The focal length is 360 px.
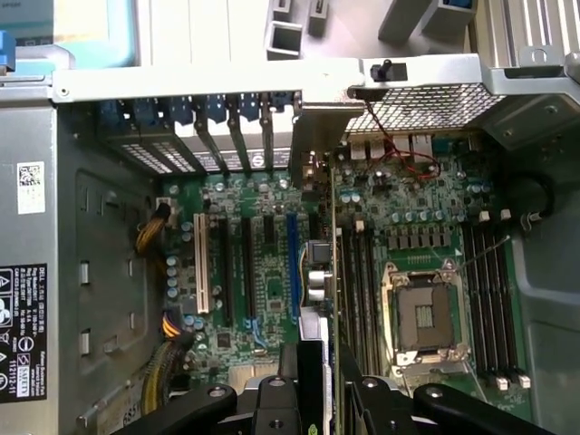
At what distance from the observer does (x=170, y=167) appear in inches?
11.64

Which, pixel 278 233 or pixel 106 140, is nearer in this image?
pixel 106 140

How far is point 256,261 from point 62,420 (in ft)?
0.599

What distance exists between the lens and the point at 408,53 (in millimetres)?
366

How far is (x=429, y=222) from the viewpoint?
33.3cm

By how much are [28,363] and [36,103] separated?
12.8cm

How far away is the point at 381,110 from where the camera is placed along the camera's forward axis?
0.842 feet

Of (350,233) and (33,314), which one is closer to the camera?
(33,314)

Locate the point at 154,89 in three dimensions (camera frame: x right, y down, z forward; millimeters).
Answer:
(-69, -68, 181)

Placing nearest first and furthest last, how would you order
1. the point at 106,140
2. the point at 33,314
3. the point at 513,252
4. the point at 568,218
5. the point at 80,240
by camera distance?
the point at 33,314 → the point at 80,240 → the point at 106,140 → the point at 568,218 → the point at 513,252

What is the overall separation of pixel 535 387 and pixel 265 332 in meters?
0.245

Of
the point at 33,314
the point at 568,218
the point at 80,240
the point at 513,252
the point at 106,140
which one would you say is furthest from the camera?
the point at 513,252

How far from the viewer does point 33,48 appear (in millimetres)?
212

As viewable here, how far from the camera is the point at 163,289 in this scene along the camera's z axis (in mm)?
319

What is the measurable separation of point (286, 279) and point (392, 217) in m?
0.111

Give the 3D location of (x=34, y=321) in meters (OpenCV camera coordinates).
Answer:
(-0.122, 0.048, 0.170)

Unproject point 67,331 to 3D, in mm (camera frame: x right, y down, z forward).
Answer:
(-112, 56, 179)

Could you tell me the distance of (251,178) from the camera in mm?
332

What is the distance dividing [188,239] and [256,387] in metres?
0.231

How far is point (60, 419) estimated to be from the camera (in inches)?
6.66

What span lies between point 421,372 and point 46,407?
0.902 ft

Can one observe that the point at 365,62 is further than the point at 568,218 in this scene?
No

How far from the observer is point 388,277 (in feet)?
1.067
